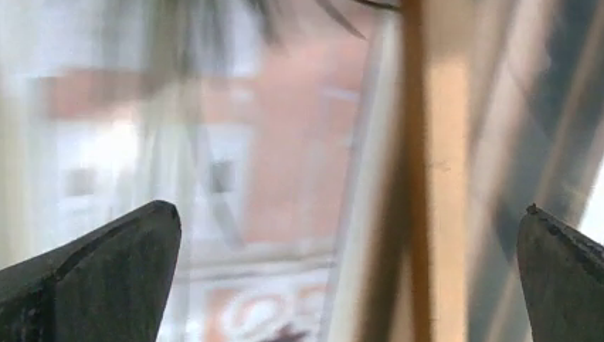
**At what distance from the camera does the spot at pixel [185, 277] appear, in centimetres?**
22.0 centimetres

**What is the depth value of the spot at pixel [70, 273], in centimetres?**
10.3 centimetres

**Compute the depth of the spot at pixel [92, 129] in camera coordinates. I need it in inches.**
7.4 inches

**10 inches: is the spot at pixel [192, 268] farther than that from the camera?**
no

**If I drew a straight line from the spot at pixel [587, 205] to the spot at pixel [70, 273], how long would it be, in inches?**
9.0 inches

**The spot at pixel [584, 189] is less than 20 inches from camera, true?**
yes

